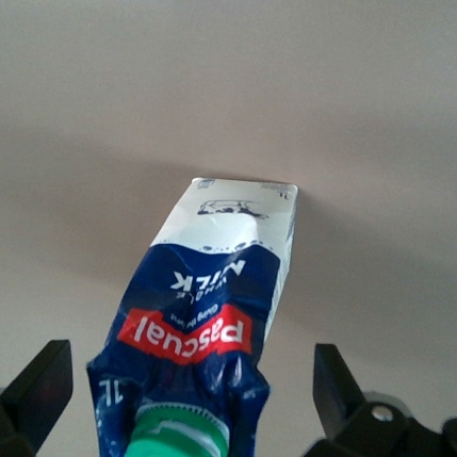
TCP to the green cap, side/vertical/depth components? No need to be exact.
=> 1 cm left, 0 cm down and 5 cm back.
